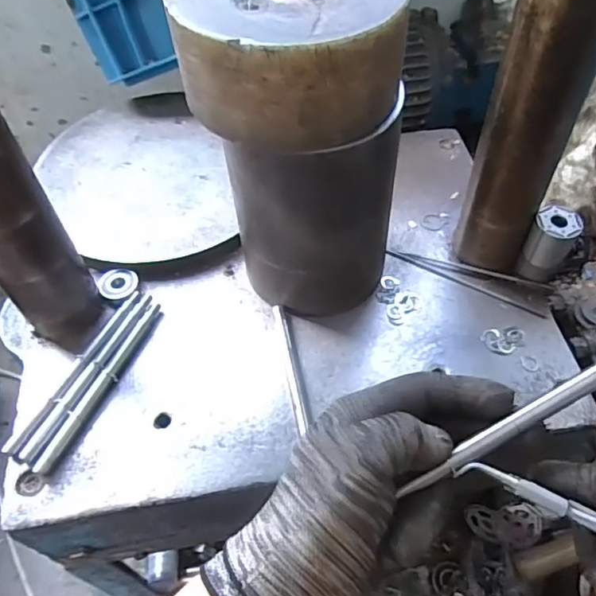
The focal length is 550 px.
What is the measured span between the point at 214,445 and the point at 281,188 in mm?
203

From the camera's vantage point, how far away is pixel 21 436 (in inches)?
16.85

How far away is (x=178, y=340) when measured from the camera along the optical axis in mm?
491

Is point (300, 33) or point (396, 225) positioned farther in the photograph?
point (396, 225)

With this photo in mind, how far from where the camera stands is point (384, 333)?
0.480 metres

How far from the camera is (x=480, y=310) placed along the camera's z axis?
48.9cm

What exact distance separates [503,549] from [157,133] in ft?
2.140

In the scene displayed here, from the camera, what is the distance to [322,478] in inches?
9.93

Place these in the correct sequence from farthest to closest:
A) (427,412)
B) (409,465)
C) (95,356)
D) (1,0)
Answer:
1. (1,0)
2. (95,356)
3. (427,412)
4. (409,465)

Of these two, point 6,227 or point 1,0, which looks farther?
point 1,0

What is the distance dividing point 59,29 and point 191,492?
0.775 m

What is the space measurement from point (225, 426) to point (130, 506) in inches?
3.45

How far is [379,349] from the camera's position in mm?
470

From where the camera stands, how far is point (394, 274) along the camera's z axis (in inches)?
20.40

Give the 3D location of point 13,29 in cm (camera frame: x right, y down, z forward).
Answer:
(-43.0, -40.7, 86.2)

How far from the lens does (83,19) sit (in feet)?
1.975

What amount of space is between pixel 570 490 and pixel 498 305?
235 millimetres

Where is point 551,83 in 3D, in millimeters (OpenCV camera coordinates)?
(169, -143, 362)

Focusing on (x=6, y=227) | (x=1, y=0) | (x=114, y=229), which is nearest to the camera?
(x=6, y=227)

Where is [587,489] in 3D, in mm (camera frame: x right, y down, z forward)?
(147, 97, 273)

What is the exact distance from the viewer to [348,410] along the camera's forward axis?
0.290 metres

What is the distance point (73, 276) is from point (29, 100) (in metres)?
0.651
